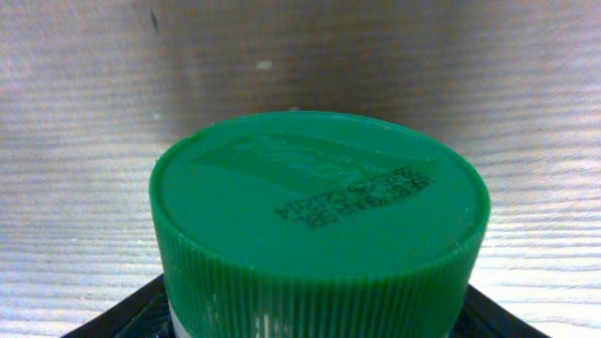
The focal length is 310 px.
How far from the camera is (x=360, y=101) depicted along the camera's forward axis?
0.342 feet

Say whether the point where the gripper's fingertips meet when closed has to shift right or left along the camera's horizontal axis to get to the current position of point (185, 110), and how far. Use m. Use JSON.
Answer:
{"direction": "left", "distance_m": 0.041}

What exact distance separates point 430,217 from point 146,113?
3.98 inches

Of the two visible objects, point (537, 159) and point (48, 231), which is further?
point (48, 231)

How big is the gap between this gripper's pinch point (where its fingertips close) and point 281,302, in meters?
0.045

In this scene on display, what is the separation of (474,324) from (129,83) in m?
0.124

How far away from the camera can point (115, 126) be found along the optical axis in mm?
114

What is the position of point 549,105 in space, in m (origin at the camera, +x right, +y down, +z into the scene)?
(0.082, -0.021, 0.100)

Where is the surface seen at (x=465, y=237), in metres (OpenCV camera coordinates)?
(0.033, 0.014, 0.061)

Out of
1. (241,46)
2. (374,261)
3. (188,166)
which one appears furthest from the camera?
(241,46)

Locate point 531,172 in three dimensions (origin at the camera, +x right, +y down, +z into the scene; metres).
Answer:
(0.082, 0.001, 0.109)

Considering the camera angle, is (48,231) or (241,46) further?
(48,231)

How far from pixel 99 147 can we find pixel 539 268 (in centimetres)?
18.2

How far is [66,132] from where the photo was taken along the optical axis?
0.380 feet

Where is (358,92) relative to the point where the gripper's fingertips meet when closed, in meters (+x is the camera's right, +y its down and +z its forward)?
(0.020, -0.060, 0.008)

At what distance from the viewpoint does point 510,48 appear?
95 mm

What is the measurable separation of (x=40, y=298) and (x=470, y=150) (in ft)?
0.675

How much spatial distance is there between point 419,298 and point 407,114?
0.219ft

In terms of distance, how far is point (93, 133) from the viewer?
115 mm

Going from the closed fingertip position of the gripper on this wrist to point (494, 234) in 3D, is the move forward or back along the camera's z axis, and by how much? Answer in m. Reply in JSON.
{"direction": "forward", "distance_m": 0.024}

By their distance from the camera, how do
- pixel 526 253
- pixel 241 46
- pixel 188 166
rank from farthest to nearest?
pixel 526 253, pixel 241 46, pixel 188 166

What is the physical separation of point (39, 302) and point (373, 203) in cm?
17.8

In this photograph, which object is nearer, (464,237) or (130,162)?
(464,237)

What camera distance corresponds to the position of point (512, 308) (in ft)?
0.430

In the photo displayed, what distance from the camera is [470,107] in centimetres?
10.2

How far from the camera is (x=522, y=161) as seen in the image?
0.353ft

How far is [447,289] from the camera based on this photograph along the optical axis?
0.059 m
